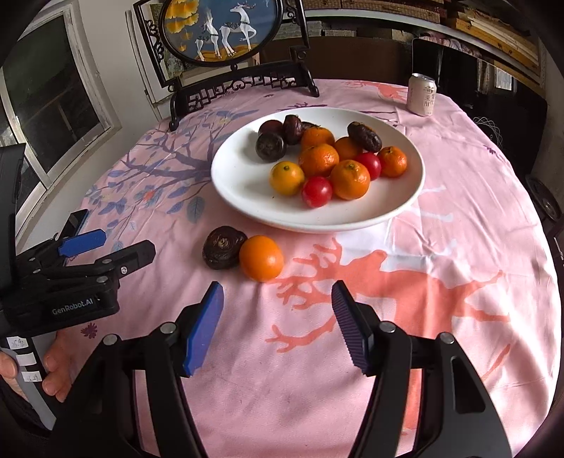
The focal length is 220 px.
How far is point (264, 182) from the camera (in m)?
0.252
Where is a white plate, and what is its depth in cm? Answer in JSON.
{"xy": [240, 183], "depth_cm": 25.1}
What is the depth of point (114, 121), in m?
0.942
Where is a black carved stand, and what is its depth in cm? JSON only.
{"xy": [240, 81], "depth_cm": 47.0}
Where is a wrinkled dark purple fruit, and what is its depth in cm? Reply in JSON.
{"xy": [223, 247], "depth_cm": 18.9}
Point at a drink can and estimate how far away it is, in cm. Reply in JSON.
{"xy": [422, 94], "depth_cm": 30.8}
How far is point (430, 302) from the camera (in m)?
0.139
